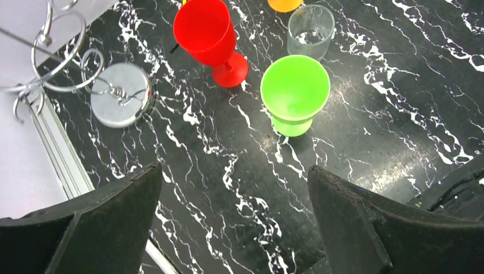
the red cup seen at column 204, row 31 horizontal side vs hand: left
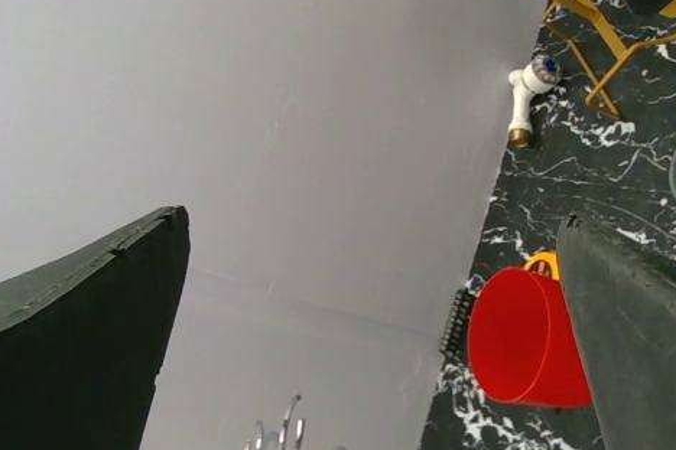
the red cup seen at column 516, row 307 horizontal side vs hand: right
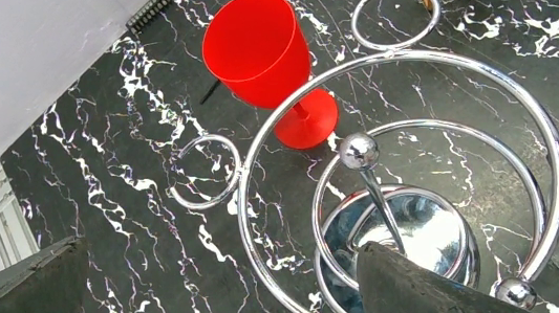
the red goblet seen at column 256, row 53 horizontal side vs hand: right
